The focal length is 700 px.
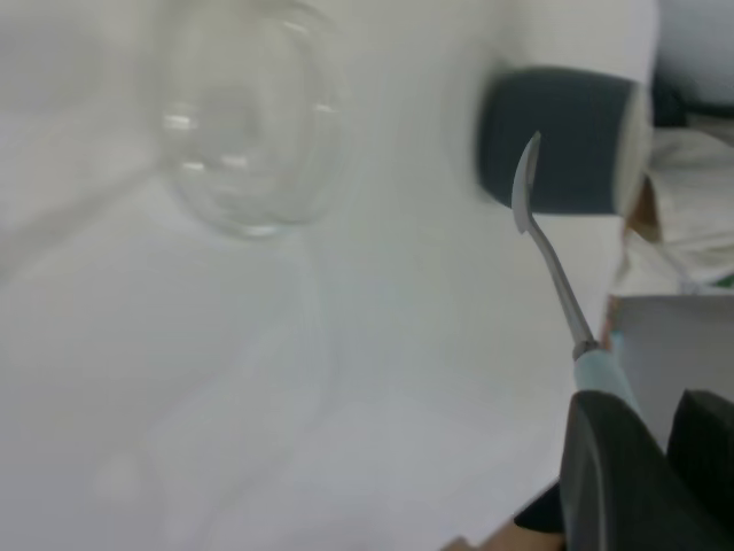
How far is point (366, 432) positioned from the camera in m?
0.394

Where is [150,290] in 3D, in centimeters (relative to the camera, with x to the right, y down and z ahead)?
(-7.5, 0.2, 23.7)

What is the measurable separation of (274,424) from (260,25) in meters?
0.166

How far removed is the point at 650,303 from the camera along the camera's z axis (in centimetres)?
168.6

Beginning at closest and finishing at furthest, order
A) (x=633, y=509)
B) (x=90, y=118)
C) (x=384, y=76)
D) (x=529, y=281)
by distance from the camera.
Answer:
(x=633, y=509) → (x=90, y=118) → (x=384, y=76) → (x=529, y=281)

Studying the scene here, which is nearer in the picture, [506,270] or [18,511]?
[18,511]

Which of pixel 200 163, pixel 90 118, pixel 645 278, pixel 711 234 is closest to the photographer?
pixel 90 118

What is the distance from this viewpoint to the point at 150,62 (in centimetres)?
22.2

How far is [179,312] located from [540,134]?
0.265 m

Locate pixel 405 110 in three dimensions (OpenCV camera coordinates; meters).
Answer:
(0.016, -0.091, 0.371)

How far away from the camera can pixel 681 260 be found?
1.335 meters

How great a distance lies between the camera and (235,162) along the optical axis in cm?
26.3

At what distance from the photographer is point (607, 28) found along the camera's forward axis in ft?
2.259

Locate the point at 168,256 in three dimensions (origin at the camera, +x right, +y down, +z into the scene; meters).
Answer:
(-0.071, -0.009, 0.241)

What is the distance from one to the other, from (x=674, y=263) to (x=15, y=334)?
133.5cm

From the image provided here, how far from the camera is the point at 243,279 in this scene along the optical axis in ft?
0.911

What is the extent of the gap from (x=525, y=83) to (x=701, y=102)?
1.112m

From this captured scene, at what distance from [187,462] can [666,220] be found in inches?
46.12

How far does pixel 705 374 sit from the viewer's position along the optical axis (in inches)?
64.90

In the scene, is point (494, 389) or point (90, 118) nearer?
point (90, 118)

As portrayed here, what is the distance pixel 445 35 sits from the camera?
39.6cm

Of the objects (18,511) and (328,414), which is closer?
(18,511)

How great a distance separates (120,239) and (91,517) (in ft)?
0.299
